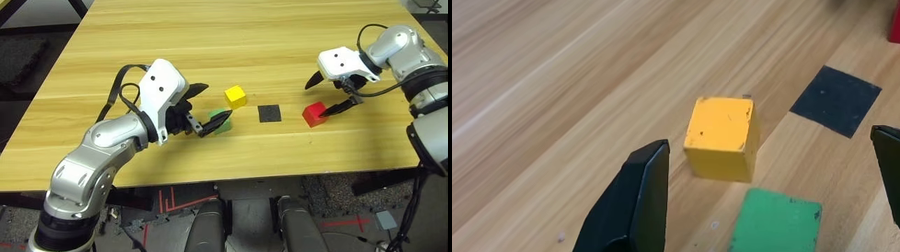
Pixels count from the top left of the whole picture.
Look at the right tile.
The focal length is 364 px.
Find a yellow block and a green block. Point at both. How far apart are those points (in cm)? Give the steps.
Yellow block: pixel (721, 138), depth ≈ 21.2 cm
Green block: pixel (775, 230), depth ≈ 17.5 cm
Offset in the image plane ≈ 5.1 cm
Depth offset = 21.2 - 17.5 = 3.7 cm
Straight-line distance = √(offset in the image plane² + depth offset²) = √(5.1² + 3.7²) = 6.3 cm
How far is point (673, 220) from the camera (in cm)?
22.2
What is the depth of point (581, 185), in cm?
24.3
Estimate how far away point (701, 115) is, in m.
0.224
